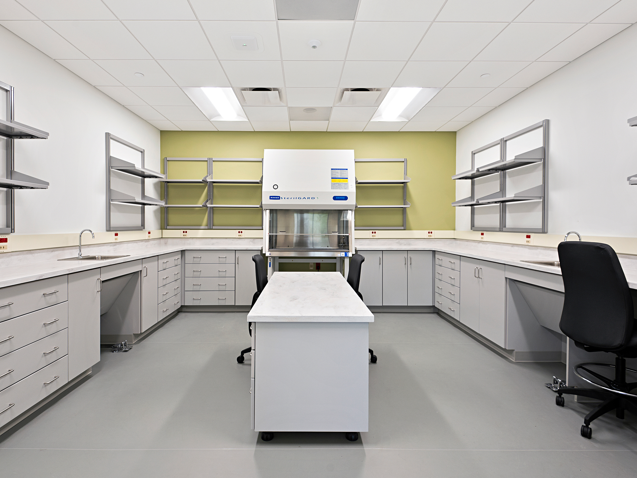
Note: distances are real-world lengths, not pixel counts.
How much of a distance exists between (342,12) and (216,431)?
114 inches

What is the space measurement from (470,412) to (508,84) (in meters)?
3.28

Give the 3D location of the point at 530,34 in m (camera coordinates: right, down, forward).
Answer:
(1.67, -1.62, 2.55)

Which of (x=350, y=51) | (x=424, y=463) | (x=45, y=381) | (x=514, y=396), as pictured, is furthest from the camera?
(x=350, y=51)

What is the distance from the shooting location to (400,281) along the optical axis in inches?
176

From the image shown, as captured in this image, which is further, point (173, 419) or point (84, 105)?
point (84, 105)

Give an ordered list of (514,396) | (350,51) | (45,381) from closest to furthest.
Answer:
(45,381) < (514,396) < (350,51)

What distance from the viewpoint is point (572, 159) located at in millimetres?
2944

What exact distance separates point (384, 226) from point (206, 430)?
3.92 meters

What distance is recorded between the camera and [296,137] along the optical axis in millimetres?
5013

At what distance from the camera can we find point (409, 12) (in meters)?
2.28

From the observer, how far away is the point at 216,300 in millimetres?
4345

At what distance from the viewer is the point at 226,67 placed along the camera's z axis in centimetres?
301

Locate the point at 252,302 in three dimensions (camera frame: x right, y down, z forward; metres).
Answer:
(-0.61, 0.59, 2.86)

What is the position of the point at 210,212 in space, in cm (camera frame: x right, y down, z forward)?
(-173, -42, 495)

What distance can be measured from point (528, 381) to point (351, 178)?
2.93 metres

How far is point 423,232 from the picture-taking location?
5124 millimetres

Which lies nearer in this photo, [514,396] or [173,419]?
[173,419]

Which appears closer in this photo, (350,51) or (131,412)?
(131,412)

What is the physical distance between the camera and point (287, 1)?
2.15 metres

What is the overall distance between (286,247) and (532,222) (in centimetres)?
288

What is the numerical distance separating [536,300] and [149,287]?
370 centimetres

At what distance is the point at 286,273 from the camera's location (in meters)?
2.78
